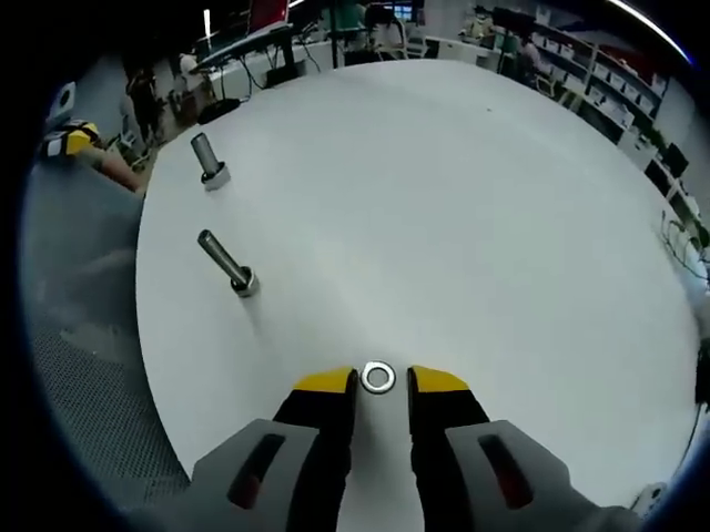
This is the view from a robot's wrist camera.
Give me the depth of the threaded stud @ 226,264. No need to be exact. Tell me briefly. It's roughly 122 mm from the lens.
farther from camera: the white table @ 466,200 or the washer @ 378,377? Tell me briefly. That would be the white table.
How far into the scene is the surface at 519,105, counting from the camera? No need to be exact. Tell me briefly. 386 mm, roughly.
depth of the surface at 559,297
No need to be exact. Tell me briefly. I'd say 144 mm.
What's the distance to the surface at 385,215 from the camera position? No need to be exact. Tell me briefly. Maybe 188 mm.
